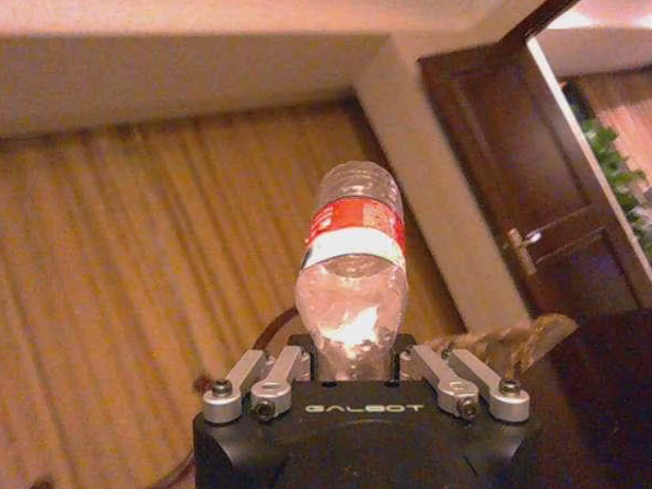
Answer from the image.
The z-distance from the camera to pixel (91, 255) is 6.5 feet.
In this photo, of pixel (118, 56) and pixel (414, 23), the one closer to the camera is pixel (118, 56).
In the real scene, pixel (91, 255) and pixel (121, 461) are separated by 3.0 feet, point to point.
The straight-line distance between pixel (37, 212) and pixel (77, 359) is 2.2 feet.
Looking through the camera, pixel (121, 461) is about 5.9 feet away.
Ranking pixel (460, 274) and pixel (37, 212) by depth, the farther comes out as pixel (460, 274).
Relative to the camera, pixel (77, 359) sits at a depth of 6.0 feet.
